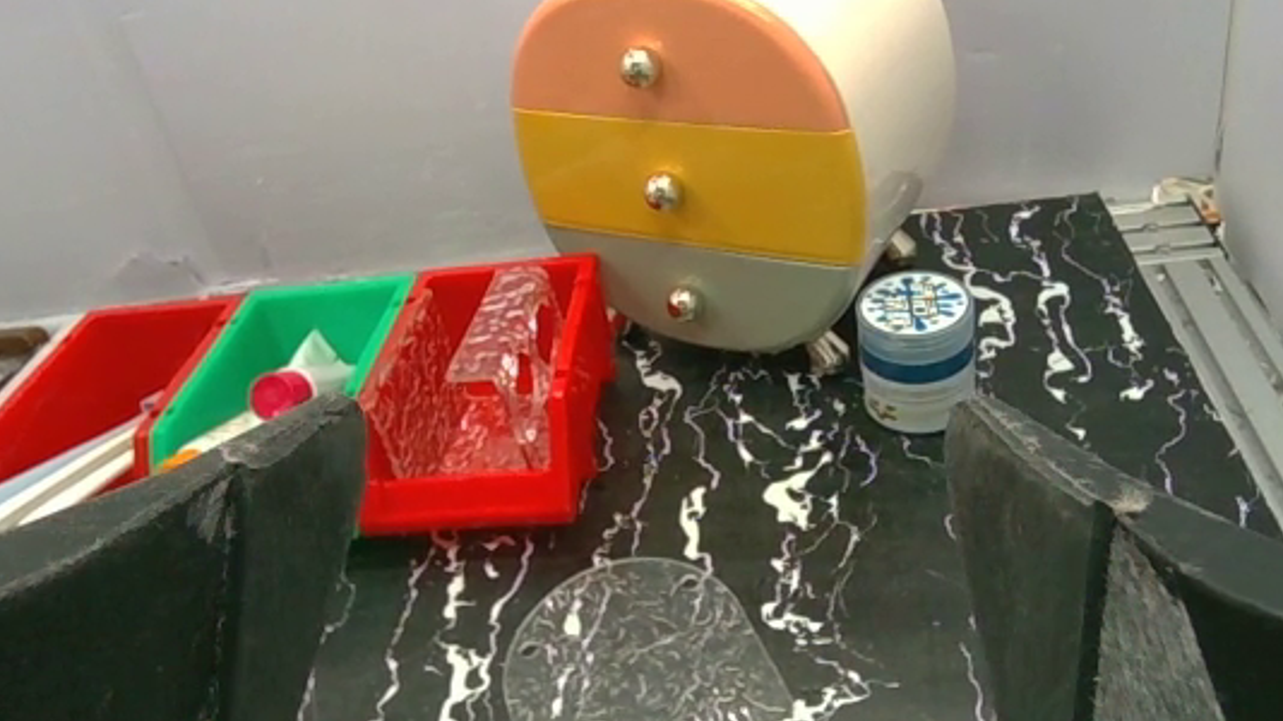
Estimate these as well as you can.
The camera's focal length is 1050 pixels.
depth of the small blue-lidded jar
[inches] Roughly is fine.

Approximately 22 inches

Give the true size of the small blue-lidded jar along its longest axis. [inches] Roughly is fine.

Approximately 4 inches

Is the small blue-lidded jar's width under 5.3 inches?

Yes

